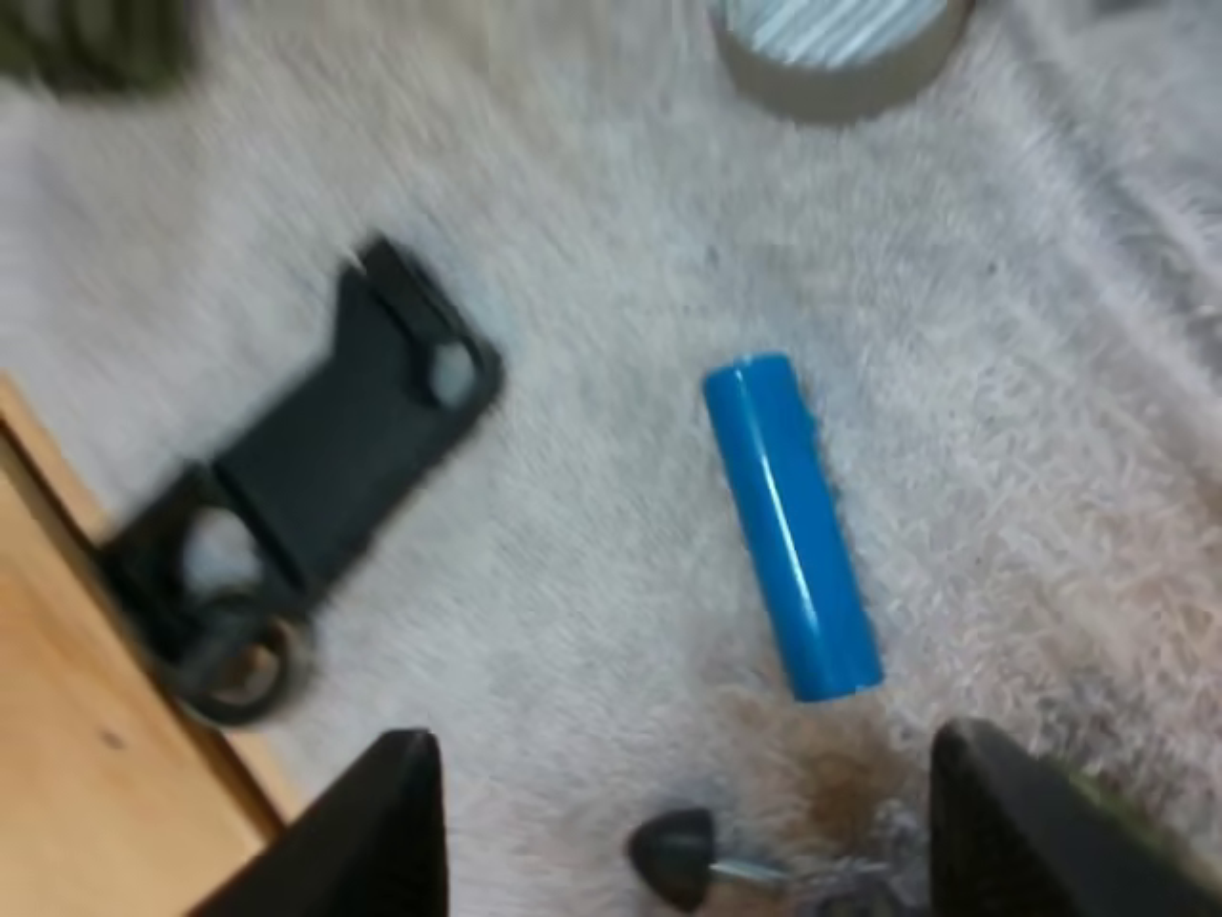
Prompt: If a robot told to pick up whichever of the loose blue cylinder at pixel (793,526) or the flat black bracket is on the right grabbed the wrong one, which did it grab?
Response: the flat black bracket

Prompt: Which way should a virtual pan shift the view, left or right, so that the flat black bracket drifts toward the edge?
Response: right

